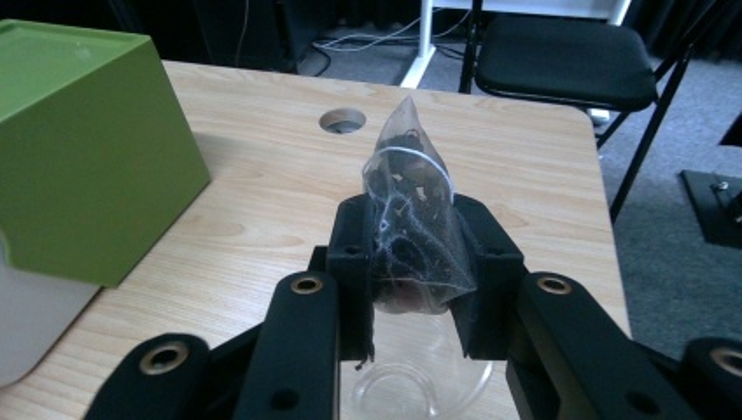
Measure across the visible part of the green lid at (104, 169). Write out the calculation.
Real size ≈ 17.3 cm
Edge pixels: (104, 286), (105, 32)
Size in the image = √((105 − 104)² + (286 − 32)²) = 254 px
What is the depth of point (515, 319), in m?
0.077
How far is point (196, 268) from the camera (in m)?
0.275
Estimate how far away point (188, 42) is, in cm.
146.2
